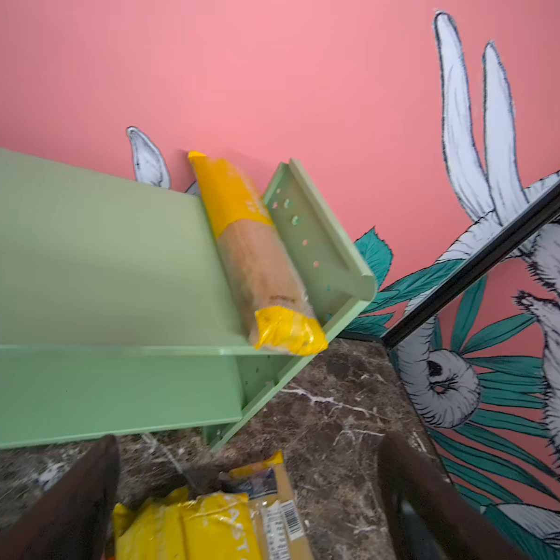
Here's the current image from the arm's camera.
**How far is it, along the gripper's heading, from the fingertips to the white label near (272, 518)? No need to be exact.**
about 16 cm

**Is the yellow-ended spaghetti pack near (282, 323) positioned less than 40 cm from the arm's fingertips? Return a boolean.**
true

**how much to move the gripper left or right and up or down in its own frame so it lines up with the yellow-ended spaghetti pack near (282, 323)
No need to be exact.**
right 3 cm, then down 6 cm

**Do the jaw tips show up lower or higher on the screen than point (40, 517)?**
higher

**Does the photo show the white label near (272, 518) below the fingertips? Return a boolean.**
true

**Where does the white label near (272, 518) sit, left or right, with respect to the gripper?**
right

